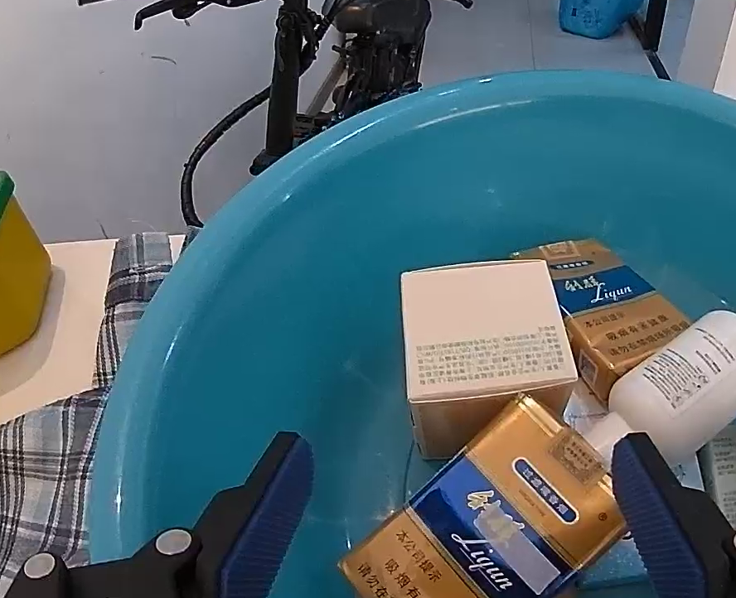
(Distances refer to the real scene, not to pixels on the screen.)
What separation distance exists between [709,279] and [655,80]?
10.8cm

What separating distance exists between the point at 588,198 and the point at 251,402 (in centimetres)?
18.2

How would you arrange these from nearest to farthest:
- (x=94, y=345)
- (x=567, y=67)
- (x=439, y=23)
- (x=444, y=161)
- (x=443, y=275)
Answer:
(x=443, y=275) → (x=444, y=161) → (x=94, y=345) → (x=567, y=67) → (x=439, y=23)

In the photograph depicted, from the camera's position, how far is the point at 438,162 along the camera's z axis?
0.216 metres

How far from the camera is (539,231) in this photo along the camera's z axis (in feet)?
0.791

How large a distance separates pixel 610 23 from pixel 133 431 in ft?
8.268

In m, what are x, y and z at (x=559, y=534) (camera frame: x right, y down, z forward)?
(0.053, 0.069, 0.129)

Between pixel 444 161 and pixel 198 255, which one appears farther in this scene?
pixel 444 161

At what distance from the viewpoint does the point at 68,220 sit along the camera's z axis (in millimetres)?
738

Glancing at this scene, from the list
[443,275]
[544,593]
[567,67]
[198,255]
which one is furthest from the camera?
[567,67]

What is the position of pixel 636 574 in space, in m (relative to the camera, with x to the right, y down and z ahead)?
(0.092, 0.100, 0.145)

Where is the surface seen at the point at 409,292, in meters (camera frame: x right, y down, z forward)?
(0.016, -0.002, 0.191)

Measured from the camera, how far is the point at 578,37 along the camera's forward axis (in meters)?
2.021

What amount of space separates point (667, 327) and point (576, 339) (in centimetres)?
4.2

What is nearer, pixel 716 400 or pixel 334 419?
pixel 716 400

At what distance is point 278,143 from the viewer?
0.631 m

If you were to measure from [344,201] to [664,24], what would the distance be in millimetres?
2400

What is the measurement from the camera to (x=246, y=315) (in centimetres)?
17.5

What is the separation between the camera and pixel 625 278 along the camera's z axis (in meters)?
0.217

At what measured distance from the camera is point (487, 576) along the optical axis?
0.433 ft

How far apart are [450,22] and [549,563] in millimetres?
2583

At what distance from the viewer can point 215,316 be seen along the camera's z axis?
0.166 meters

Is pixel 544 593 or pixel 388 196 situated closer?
pixel 544 593
